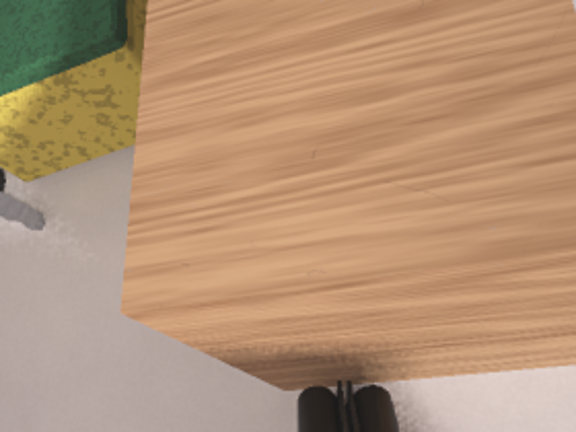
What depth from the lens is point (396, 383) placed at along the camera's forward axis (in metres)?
0.129

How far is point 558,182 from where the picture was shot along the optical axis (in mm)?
72

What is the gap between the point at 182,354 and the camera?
0.148 meters

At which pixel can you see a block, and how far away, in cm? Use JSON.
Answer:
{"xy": [379, 145], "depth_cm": 8.1}

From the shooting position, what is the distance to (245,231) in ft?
0.272

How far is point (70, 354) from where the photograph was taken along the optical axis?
0.521 ft

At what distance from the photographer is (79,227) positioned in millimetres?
174
